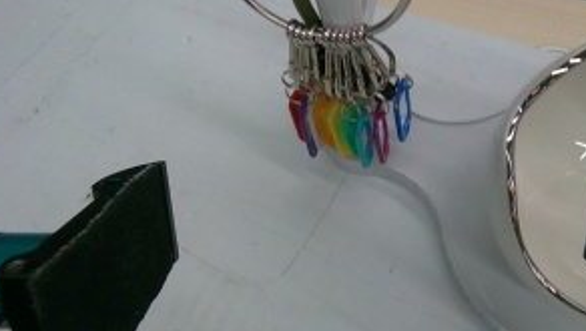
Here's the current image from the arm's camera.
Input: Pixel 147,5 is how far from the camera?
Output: 426 mm
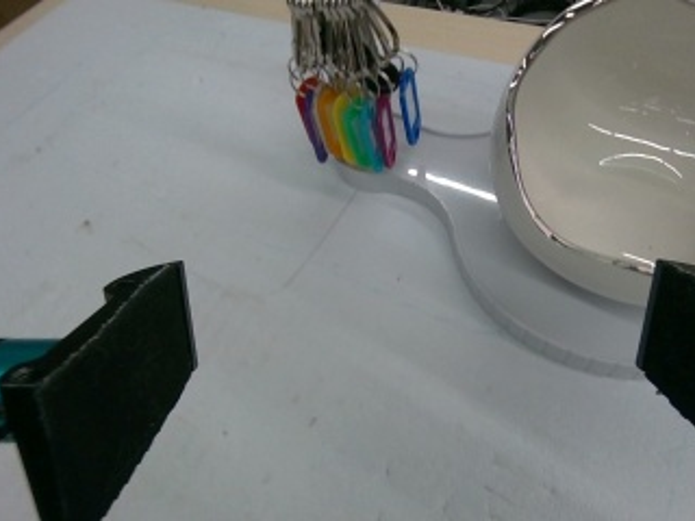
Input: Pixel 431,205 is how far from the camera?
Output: 275 mm
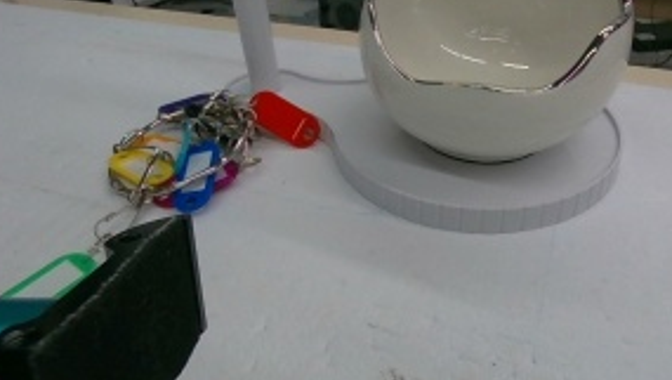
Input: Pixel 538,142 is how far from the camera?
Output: 236 mm
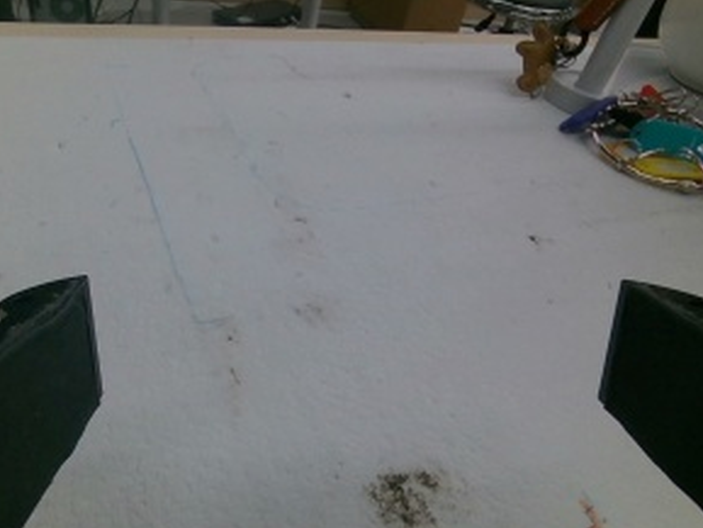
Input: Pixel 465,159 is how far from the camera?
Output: 318 mm
